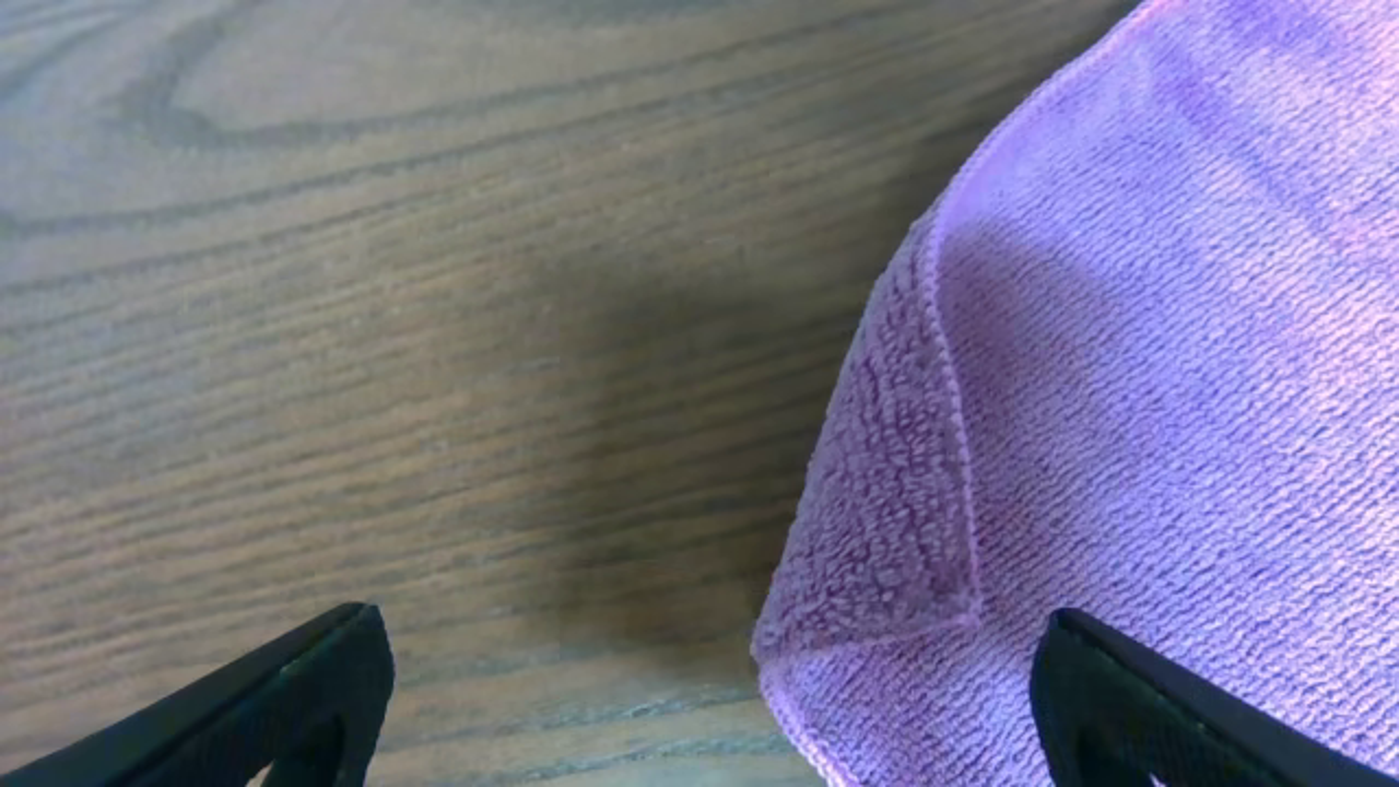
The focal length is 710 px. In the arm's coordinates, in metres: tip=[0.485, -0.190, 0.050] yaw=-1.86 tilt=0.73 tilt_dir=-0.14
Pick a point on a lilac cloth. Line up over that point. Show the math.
Lilac cloth: pixel (1109, 444)
Spot straight below the gripper: (734, 627)
Error right in the picture ≈ 0.078 m
Error up in the picture ≈ 0.036 m
Picture right, in the arm's axes = (cos(yaw), sin(yaw)) = (cos(-1.86), sin(-1.86)) = (-0.285, -0.958)
Picture up, in the arm's axes = (-sin(yaw), cos(yaw)) = (0.958, -0.285)
Move = error right · picture right + error up · picture up = 0.078 · (-0.285, -0.958) + 0.036 · (0.958, -0.285) = (0.012, -0.085) m
Goal = tip + move = (0.485, -0.190) + (0.012, -0.085) = (0.497, -0.275) m
Length of the move = √(0.012² + (-0.085)²) = 0.086 m
Lined up before moving (within 0.02 m)? 0.086 ≥ 0.02, so no
